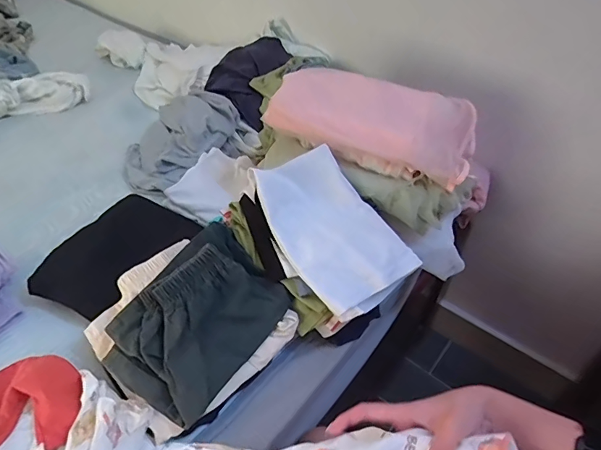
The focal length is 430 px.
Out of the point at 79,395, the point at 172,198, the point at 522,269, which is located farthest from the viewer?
the point at 522,269

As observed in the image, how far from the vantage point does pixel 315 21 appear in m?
0.986

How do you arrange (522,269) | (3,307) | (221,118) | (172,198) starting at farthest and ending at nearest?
(522,269), (221,118), (172,198), (3,307)

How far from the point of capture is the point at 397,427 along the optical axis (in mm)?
419

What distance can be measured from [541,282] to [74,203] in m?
1.057

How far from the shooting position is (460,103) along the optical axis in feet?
2.271

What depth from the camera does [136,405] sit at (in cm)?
47.3

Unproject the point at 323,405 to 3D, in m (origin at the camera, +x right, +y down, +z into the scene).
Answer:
(0.040, 0.319, 0.761)

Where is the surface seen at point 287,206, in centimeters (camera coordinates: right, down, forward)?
(-1.8, -2.5, 59.3)

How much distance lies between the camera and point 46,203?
795 mm

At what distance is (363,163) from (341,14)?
1.358 ft

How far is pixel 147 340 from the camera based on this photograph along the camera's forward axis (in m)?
0.488

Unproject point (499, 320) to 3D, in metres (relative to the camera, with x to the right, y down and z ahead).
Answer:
(0.528, 0.255, 1.147)

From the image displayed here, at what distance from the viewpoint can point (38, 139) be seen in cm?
94.8

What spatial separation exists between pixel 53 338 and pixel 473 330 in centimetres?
103.5

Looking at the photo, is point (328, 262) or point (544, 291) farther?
point (544, 291)

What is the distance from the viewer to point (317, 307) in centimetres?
54.9

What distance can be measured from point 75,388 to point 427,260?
1.705 ft

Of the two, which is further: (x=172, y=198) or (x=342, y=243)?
(x=172, y=198)

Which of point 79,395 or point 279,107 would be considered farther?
point 279,107

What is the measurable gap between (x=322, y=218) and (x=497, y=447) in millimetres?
340

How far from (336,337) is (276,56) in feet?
2.307

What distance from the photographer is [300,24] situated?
40.79 inches
